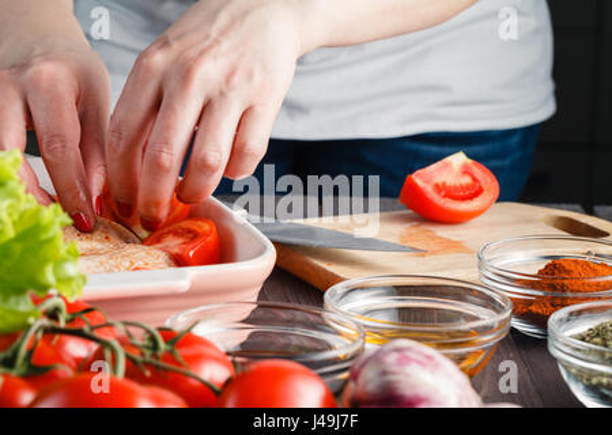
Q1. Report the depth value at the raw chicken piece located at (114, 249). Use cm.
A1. roughly 78.1 cm

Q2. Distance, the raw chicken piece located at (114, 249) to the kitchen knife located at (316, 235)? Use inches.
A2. roughly 7.3 in

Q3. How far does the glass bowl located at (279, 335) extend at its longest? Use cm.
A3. roughly 9.9 cm

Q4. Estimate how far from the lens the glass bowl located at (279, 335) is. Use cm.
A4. roughly 61.0 cm

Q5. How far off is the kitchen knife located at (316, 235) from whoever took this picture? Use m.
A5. roughly 0.910 m

